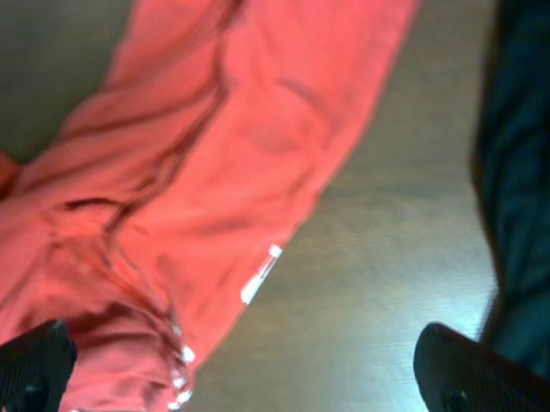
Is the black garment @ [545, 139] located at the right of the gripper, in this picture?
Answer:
Yes.
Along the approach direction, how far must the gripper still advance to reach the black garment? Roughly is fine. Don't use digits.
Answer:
Eighteen centimetres.
